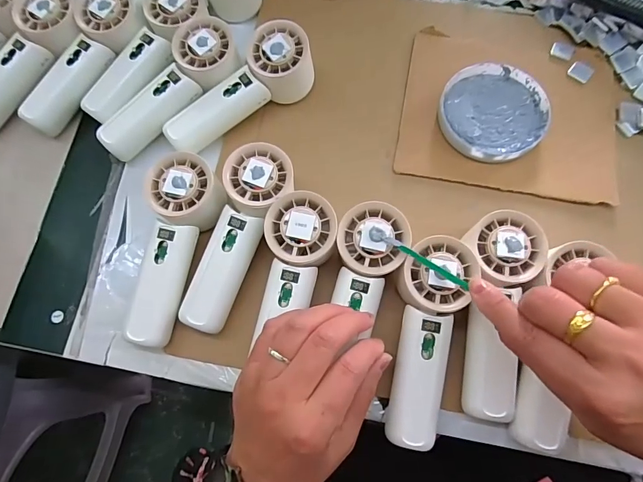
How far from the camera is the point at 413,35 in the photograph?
1.384 feet

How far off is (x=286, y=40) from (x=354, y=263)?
0.695 feet

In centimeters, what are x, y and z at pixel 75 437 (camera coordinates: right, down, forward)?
(-60.6, 48.4, 97.6)

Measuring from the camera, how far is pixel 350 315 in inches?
11.07

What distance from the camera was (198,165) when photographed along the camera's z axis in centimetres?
33.2

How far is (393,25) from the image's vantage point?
1.399ft

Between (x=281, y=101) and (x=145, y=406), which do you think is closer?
(x=281, y=101)

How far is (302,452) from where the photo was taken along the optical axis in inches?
9.34

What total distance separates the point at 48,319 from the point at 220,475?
0.206m

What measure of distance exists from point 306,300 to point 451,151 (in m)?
0.203

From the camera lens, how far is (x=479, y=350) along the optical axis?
30.4 centimetres

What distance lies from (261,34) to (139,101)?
129mm

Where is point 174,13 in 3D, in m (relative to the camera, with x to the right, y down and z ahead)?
(-0.139, -0.216, 0.376)

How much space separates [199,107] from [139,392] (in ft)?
2.802

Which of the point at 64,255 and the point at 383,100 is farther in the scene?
the point at 383,100

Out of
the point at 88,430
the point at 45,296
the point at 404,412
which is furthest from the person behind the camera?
the point at 88,430

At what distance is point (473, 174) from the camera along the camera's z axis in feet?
1.236

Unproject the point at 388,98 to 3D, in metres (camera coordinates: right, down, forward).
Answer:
(0.069, -0.146, 0.405)

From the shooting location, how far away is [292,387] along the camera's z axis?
0.249 meters

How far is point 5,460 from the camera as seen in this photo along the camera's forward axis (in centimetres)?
62.0

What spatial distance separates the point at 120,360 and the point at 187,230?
126mm

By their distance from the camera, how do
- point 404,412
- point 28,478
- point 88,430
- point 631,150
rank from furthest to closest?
point 88,430 > point 28,478 > point 631,150 > point 404,412
